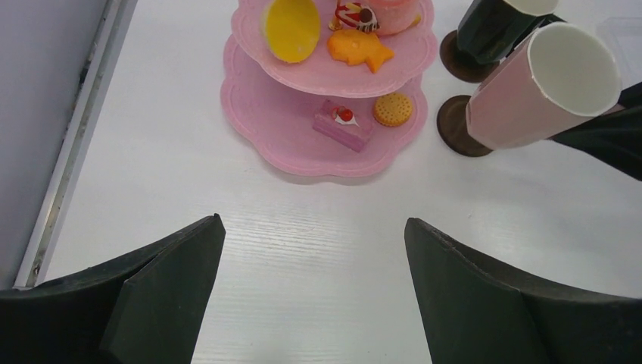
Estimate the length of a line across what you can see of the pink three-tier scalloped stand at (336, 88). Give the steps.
True span ≈ 25.0 cm
Edge pixels: (222, 88), (420, 88)
Apparent span = 420 - 222 = 198 px
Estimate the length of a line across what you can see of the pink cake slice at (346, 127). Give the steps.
True span ≈ 6.8 cm
Edge pixels: (316, 112), (370, 139)
Apparent span = √((370 - 316)² + (139 - 112)²) = 60 px
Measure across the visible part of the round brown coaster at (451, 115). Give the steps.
True span ≈ 8.3 cm
Edge pixels: (448, 100), (471, 156)
Apparent span = √((471 - 448)² + (156 - 100)²) = 61 px
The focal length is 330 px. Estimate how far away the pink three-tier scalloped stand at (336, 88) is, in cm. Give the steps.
Distance = focal length × true span / apparent span = 330 × 25.0 / 198 = 41.7 cm
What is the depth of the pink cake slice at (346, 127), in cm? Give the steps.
Distance = focal length × true span / apparent span = 330 × 6.8 / 60 = 37.4 cm
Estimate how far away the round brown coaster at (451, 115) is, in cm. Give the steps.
Distance = focal length × true span / apparent span = 330 × 8.3 / 61 = 44.9 cm
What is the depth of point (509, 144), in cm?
32.1
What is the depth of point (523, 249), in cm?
39.6
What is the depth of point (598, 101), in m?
0.265
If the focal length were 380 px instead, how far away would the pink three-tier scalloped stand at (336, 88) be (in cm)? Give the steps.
Distance = focal length × true span / apparent span = 380 × 25.0 / 198 = 48.0 cm
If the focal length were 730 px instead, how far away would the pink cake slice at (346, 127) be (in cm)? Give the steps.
Distance = focal length × true span / apparent span = 730 × 6.8 / 60 = 82.7 cm
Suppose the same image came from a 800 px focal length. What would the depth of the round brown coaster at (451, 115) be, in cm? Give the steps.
Distance = focal length × true span / apparent span = 800 × 8.3 / 61 = 108.9 cm
